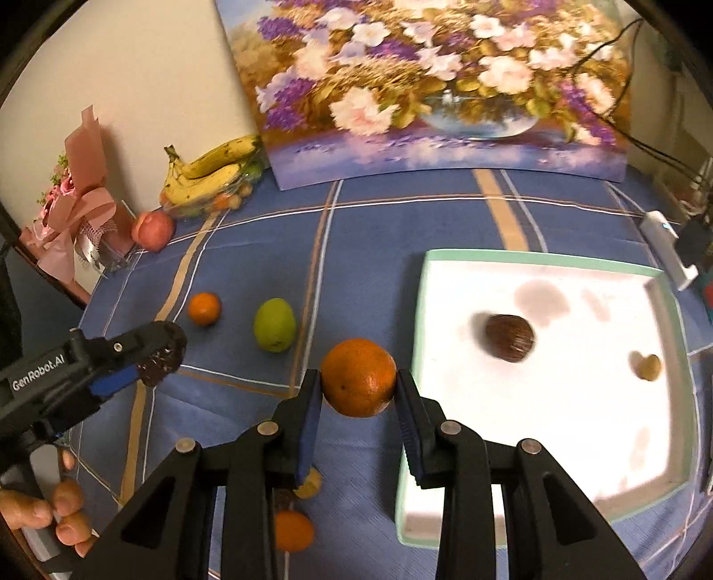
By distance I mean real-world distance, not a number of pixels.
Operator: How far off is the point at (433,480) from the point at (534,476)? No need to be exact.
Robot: 3 centimetres or so.
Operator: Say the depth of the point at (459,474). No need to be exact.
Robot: Somewhere near 6 centimetres.
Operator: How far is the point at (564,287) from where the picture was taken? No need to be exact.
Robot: Looks like 21 centimetres.
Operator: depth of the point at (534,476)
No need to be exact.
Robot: It's roughly 5 centimetres from the lens.
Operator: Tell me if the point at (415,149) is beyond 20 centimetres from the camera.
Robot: Yes.
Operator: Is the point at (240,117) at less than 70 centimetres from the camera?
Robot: Yes.
